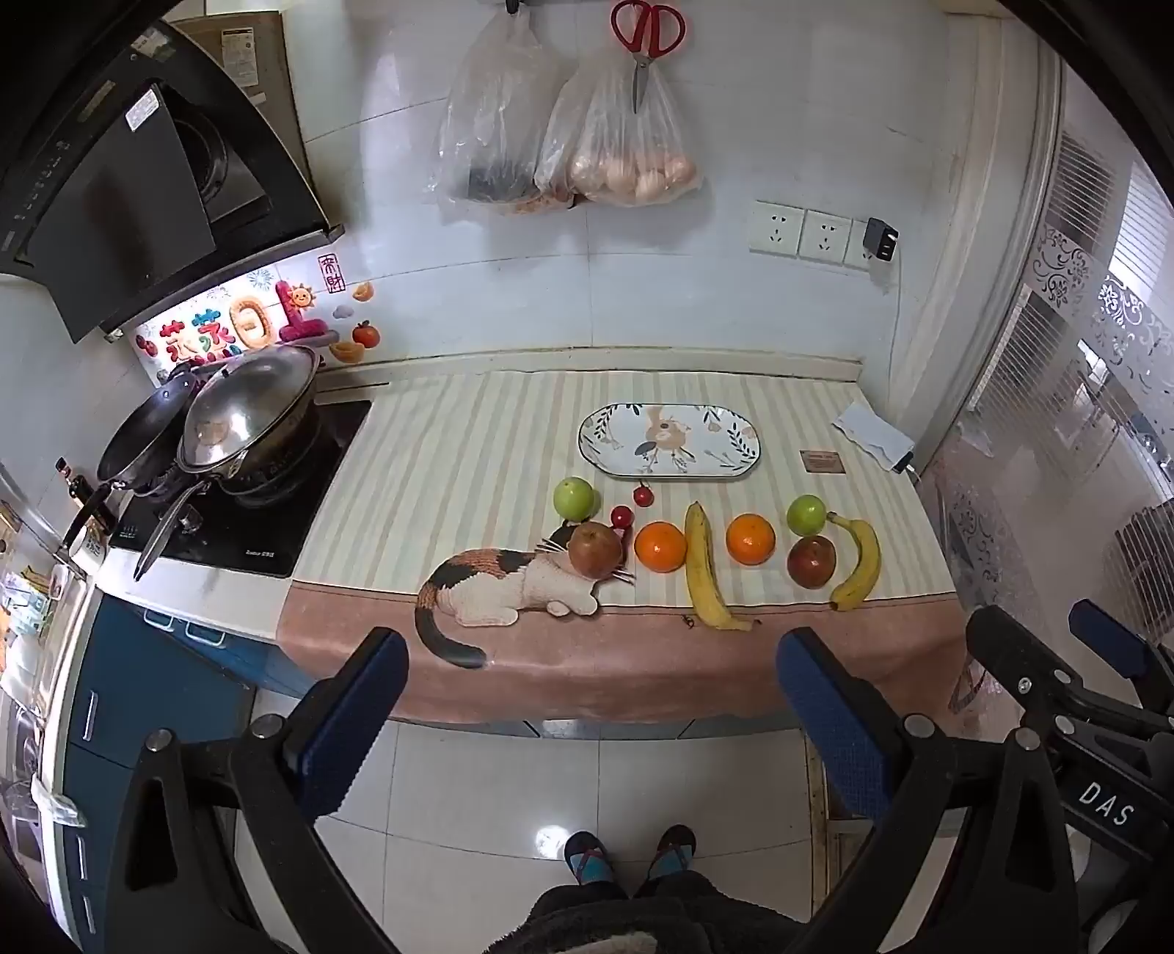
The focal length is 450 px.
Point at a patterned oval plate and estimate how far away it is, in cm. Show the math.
Location: (703, 442)
Edge pixels: (578, 441), (758, 441)
Size in the image = 758 - 578 = 180 px
Real size: about 28.2 cm
Depth = focal length * real size / size in the image = 450 * 28.2 / 180 = 70.5 cm
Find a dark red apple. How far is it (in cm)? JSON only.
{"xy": [813, 558], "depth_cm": 50.4}
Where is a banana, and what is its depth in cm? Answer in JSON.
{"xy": [698, 548], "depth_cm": 54.4}
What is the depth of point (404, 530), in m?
0.618
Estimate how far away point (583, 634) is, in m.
0.510
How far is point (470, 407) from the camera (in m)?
0.785
